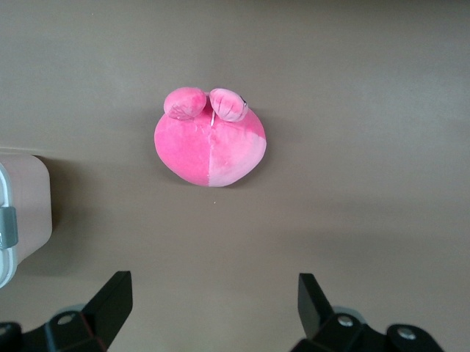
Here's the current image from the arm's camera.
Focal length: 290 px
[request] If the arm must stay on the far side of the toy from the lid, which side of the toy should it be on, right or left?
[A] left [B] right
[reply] B
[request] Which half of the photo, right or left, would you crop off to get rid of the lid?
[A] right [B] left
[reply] B
